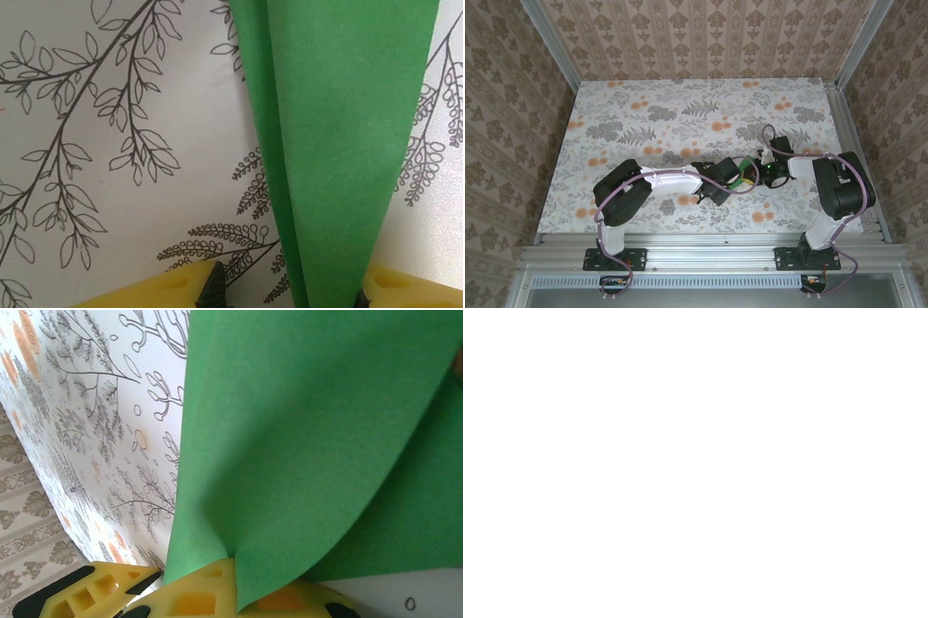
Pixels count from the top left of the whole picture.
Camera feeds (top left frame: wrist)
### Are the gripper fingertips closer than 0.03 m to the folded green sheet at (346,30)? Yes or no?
No

